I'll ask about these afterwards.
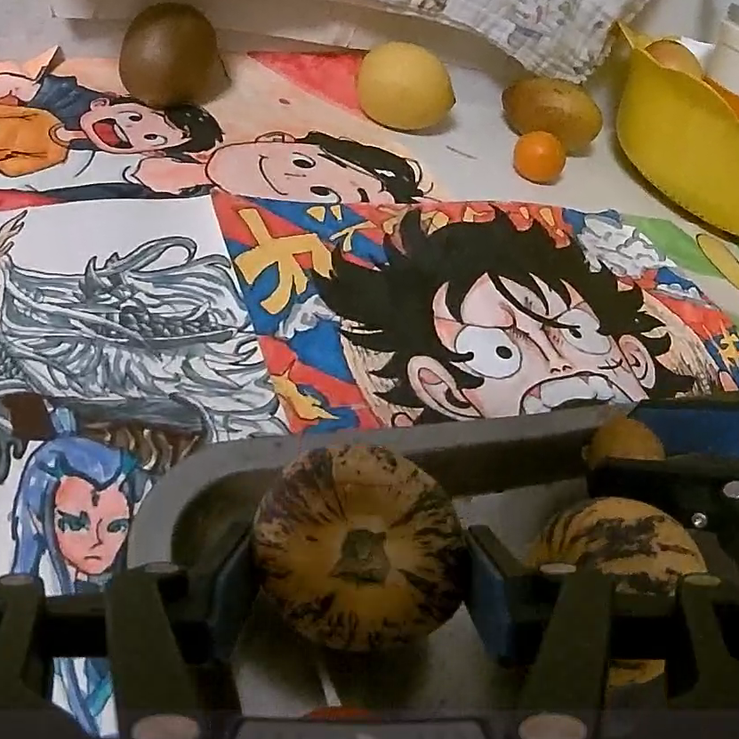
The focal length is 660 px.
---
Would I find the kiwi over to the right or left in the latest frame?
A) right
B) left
B) left
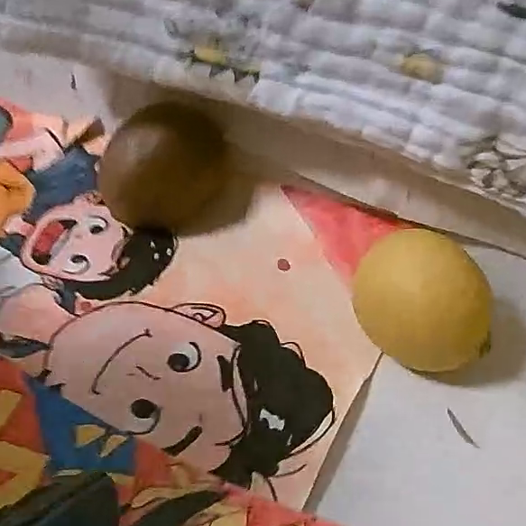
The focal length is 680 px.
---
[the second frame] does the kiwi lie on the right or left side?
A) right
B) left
B) left
